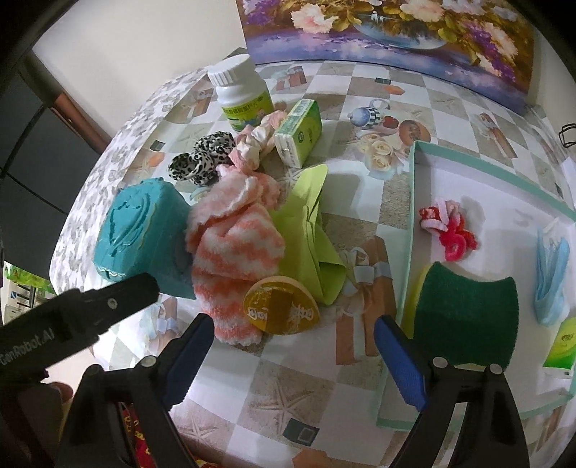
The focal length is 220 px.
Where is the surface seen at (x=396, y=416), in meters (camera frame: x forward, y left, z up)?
(0.120, -0.080, -0.124)

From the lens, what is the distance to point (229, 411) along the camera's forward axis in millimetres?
147

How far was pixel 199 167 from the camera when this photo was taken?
7.71 inches

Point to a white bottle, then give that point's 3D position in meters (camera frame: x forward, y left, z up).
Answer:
(241, 94), at (0.185, 0.053, 0.169)

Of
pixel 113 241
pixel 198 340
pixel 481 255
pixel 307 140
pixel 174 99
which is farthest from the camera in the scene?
pixel 174 99

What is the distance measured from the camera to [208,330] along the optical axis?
10.2 centimetres

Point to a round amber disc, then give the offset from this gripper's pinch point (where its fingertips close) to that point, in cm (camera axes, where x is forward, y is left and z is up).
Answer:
(281, 302), offset (1.1, 0.8, 0.5)

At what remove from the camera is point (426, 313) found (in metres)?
0.119

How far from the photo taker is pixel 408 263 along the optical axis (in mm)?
133

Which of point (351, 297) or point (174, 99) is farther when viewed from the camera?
point (174, 99)

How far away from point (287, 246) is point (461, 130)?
273 millimetres

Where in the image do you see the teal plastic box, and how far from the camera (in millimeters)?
(140,234), 118 millimeters

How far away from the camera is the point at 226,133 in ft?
0.764

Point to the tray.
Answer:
[414,225]

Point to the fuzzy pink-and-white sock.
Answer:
(234,252)

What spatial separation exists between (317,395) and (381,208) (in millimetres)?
165

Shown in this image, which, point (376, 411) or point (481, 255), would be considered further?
point (481, 255)

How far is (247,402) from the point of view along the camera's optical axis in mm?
148

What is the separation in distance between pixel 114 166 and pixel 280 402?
52.3 centimetres

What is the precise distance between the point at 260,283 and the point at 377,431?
0.483 feet

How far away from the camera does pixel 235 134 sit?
0.849ft

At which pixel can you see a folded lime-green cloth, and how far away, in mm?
(310, 230), 157 mm

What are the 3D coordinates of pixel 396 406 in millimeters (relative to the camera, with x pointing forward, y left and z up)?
(124, -79, -116)
